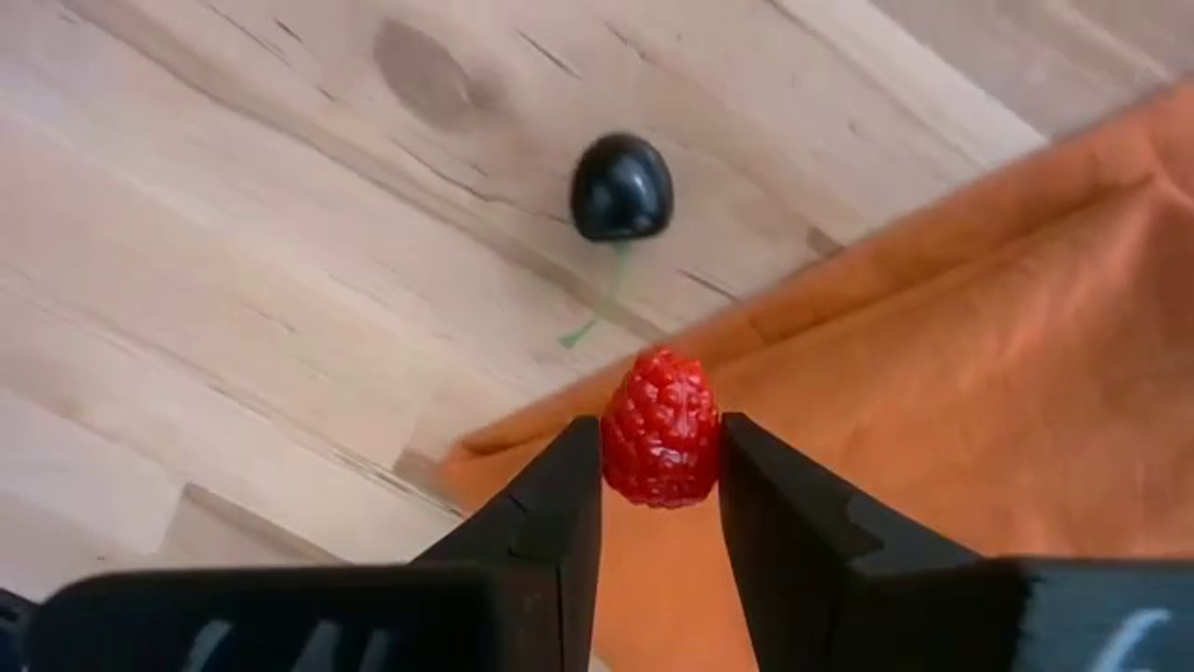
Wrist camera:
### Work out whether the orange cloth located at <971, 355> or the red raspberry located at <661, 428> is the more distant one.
The orange cloth

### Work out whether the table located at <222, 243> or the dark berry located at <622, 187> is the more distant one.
The table

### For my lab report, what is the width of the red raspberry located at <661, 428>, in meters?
0.019 meters

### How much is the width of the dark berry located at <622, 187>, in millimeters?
23 millimeters

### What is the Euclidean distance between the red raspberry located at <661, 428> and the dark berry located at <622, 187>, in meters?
0.057 meters

